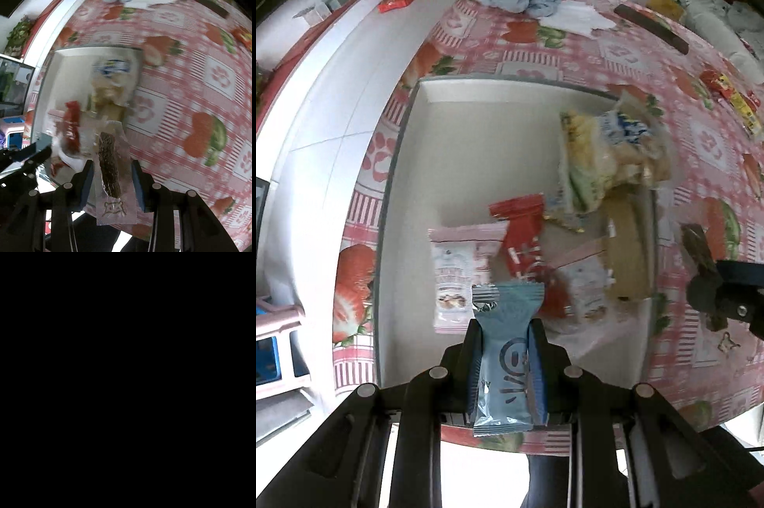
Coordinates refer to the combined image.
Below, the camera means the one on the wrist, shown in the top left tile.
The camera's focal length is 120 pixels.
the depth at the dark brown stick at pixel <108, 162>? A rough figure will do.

roughly 12 cm

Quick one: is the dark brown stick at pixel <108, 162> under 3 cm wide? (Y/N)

Y

